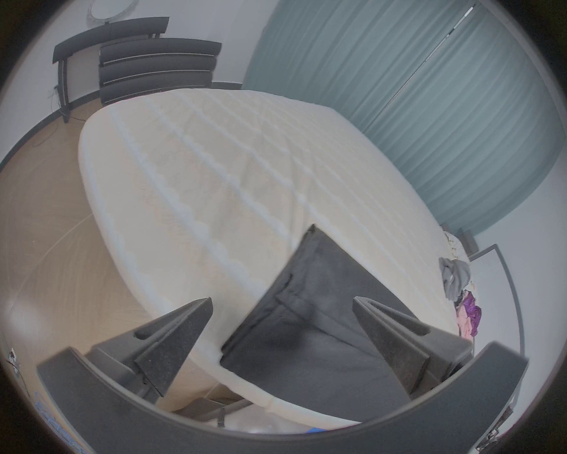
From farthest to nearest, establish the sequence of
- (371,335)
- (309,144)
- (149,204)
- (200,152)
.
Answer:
(309,144), (200,152), (149,204), (371,335)

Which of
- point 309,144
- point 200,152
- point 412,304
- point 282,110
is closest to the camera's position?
point 200,152

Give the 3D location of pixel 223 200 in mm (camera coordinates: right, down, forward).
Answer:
(-72, -33, 180)

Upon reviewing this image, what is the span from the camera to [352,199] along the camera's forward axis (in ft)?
1.081

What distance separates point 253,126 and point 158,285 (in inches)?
13.52

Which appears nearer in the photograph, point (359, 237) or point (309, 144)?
point (359, 237)

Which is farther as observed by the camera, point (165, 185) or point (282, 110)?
point (282, 110)

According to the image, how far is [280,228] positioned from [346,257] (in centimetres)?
11.2

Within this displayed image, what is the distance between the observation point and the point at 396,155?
117.6 cm

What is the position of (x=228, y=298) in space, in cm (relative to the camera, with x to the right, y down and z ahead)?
(-5.1, 6.6, 13.1)

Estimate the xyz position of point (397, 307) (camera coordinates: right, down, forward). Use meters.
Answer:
(0.209, 0.146, 0.219)

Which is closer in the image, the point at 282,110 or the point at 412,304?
the point at 412,304

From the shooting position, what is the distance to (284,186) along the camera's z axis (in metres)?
0.242

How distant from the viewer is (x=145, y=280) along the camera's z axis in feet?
0.349

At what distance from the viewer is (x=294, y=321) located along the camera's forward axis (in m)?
0.141

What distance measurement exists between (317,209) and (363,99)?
5.116 ft

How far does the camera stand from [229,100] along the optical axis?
1.087 feet

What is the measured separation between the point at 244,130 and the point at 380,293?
1.310ft

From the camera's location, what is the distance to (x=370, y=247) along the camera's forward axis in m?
0.272

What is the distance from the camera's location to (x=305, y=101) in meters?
1.340

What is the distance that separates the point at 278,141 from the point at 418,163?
61.50 inches

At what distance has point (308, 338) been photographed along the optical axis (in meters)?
0.136

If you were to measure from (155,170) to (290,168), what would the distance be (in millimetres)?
217
